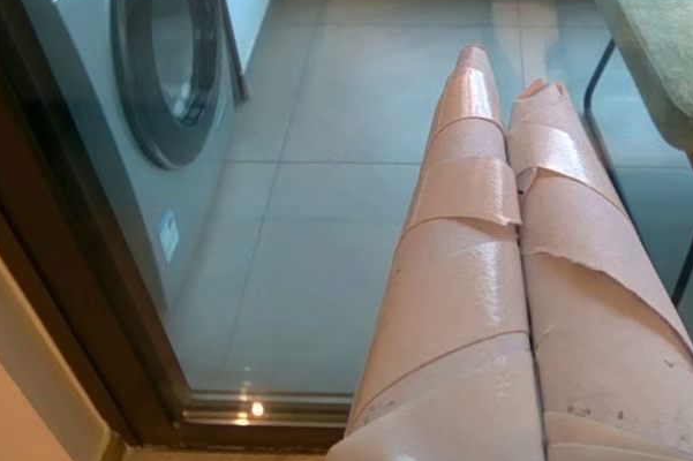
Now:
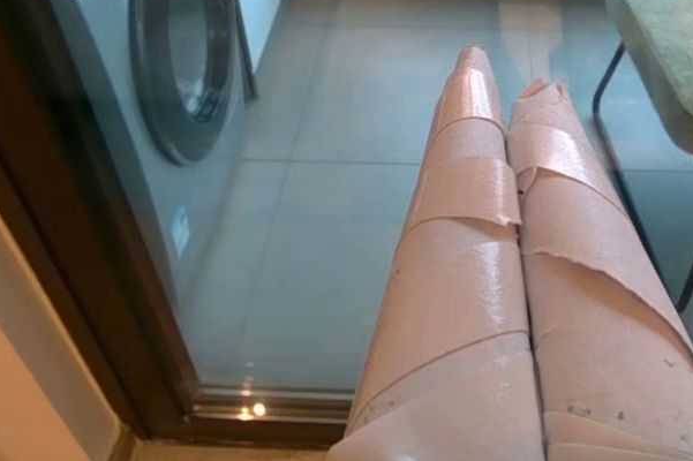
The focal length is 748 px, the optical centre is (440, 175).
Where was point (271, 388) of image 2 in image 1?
[264, 393]
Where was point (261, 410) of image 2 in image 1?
[259, 412]
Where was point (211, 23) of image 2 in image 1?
[197, 25]
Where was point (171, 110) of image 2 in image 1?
[156, 113]
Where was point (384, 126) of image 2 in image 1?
[374, 126]
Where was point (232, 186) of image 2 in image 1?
[220, 189]
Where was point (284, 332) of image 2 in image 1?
[275, 335]
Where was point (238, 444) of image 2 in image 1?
[229, 449]
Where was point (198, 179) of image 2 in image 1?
[186, 182]
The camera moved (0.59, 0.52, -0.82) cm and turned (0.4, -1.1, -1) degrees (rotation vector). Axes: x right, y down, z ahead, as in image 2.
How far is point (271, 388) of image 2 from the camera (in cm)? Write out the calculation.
Same point in image 1: (264, 393)
Lens distortion: small
Corrected for the turn = (264, 393) rotated by (-0.4, 1.1, 1) degrees = (275, 395)
Parallax in y = 395 - 388 = 7 px, too small to triangulate
Depth by eye ~ 124.5 cm
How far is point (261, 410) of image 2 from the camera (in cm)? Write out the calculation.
Same point in image 1: (259, 412)
Lens distortion: small
Corrected for the turn = (259, 412) rotated by (-0.4, 1.1, 1) degrees = (270, 414)
Parallax in x = 270 - 261 = 9 px, too small to triangulate
Depth by eye ~ 124.8 cm
